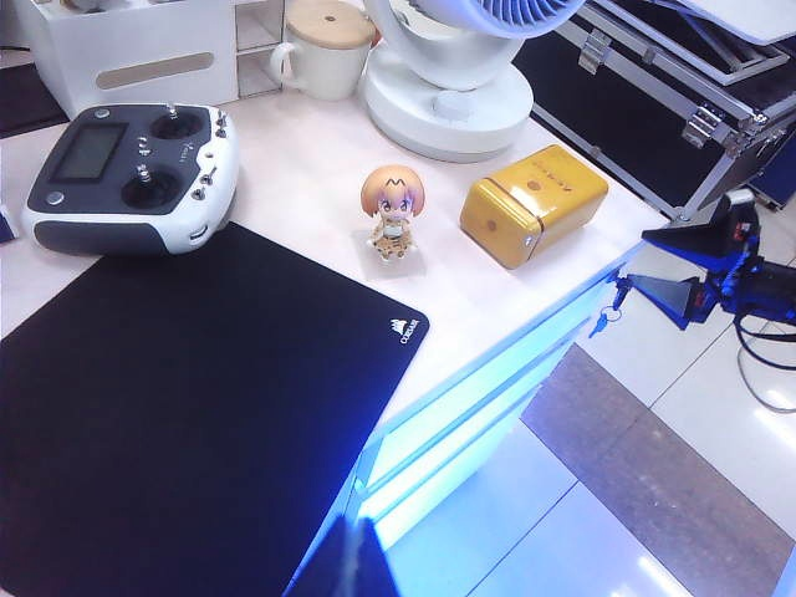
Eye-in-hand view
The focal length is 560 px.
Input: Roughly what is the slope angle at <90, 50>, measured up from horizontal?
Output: approx. 89 degrees
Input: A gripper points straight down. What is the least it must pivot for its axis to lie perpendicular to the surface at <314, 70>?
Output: approx. 82 degrees
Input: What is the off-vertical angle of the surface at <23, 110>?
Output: approx. 90 degrees
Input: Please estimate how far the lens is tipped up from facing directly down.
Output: approx. 40 degrees
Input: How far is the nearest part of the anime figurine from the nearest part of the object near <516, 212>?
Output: approx. 7.4 cm
